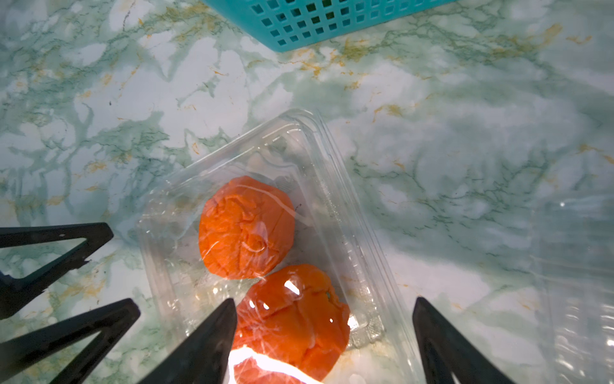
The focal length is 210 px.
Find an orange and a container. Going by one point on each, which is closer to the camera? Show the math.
Orange: at (246, 229), depth ≈ 14.3 cm
Container: at (286, 154), depth ≈ 19.2 cm
Depths: 14.3 < 19.2
Closer to the camera: orange
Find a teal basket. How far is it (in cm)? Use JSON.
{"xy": [288, 24], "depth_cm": 15.7}
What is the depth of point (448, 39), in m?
0.172
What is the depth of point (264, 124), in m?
0.199
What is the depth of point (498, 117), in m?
0.160
